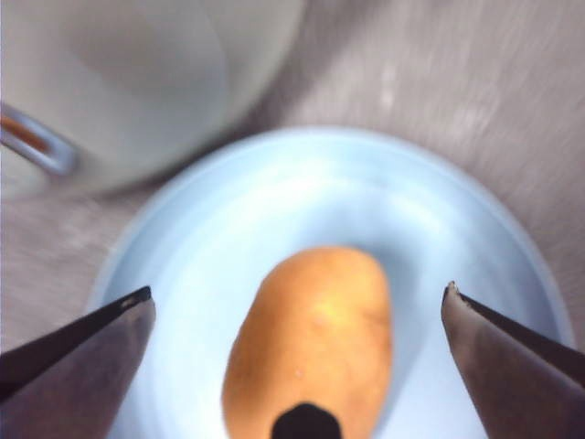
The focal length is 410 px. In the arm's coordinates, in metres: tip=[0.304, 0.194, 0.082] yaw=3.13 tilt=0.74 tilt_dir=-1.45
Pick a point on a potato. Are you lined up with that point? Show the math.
Potato: pixel (315, 343)
Going straight down, the gripper lands at: (302, 303)
Gap right in the picture ≈ 0.004 m
Gap up in the picture ≈ -0.013 m
Picture right, in the arm's axes = (cos(yaw), sin(yaw)) = (cos(3.13), sin(3.13)) = (-1.000, 0.012)
Picture up, in the arm's axes = (-sin(yaw), cos(yaw)) = (-0.012, -1.000)
Move = gap right × picture right + gap up × picture up = 0.004 × (-1.000, 0.012) + (-0.013) × (-0.012, -1.000) = (-0.004, 0.013) m
New position = tip + move = (0.304, 0.194) + (-0.004, 0.013) = (0.300, 0.207) m
Length of the move = √((-0.004)² + 0.013²) = 0.014 m
Lined up (within 0.02 m)? 0.014 < 0.02, so yes
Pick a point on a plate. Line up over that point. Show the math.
Plate: pixel (184, 265)
Going straight down, the gripper lands at: (302, 303)
Gap right in the picture ≈ -0.065 m
Gap up in the picture ≈ 0.028 m
Picture right, in the arm's axes = (cos(yaw), sin(yaw)) = (cos(3.13), sin(3.13)) = (-1.000, 0.012)
Picture up, in the arm's axes = (-sin(yaw), cos(yaw)) = (-0.012, -1.000)
Move = gap right × picture right + gap up × picture up = -0.065 × (-1.000, 0.012) + 0.028 × (-0.012, -1.000) = (0.065, -0.029) m
New position = tip + move = (0.304, 0.194) + (0.065, -0.029) = (0.369, 0.165) m
Length of the move = √(0.065² + (-0.029)²) = 0.071 m
Lined up before the move (within 0.02 m)? 0.071 ≥ 0.02, so no
